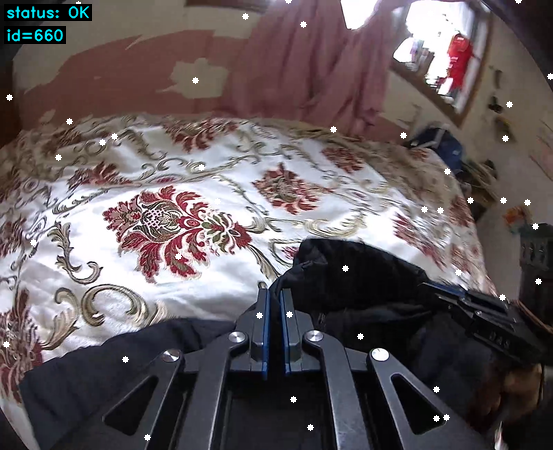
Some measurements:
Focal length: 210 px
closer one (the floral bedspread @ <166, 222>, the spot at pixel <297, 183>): floral bedspread @ <166, 222>
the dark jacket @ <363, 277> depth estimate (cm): 17
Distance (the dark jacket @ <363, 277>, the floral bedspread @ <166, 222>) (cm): 23
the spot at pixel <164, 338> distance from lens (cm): 12
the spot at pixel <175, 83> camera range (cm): 59
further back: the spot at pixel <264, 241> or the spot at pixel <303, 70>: spot at pixel <303, 70>
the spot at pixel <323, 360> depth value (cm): 6
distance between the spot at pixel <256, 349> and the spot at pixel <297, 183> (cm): 44
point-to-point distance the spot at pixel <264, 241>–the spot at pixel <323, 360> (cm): 24
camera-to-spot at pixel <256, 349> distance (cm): 7
